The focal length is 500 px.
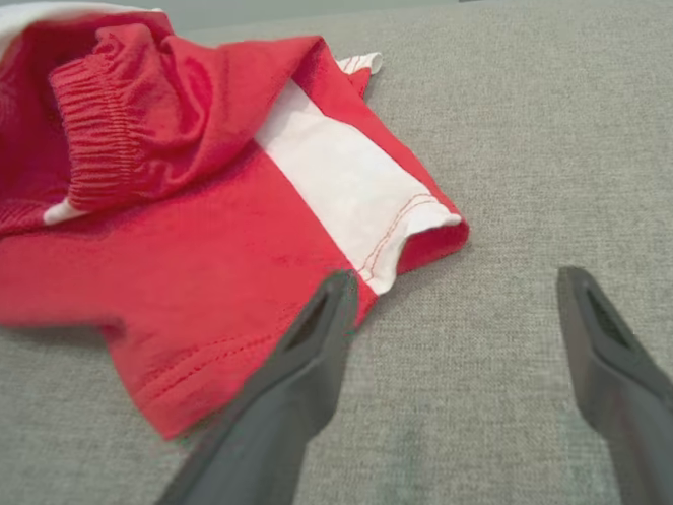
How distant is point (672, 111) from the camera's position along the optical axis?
0.197 meters

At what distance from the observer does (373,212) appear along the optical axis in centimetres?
18.0

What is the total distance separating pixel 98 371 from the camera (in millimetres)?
190

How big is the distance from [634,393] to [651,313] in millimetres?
91

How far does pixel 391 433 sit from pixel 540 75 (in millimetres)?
193

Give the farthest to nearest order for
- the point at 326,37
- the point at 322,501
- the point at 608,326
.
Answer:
the point at 326,37, the point at 322,501, the point at 608,326

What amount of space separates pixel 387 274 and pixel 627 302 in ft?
0.257

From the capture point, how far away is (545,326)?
14.9 cm

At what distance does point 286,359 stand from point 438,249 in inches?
3.97

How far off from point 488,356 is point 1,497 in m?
0.156

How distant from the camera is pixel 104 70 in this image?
197mm

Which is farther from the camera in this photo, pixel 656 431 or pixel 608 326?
pixel 608 326

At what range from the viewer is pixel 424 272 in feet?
0.574

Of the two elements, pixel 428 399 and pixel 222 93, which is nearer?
pixel 428 399

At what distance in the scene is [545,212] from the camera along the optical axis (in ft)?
0.582

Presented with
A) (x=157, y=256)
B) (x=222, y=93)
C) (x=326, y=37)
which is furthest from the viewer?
(x=326, y=37)

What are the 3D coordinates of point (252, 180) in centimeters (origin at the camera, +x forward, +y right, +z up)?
(20.7, -3.2, 2.8)

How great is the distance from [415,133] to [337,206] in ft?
0.215

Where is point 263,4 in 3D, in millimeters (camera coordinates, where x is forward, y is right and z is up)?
(713, -98, 341)

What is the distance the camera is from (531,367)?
143 millimetres

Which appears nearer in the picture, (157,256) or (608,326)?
(608,326)

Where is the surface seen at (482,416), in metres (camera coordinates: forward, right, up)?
(0.139, 0.042, -0.047)

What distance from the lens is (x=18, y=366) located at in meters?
0.204
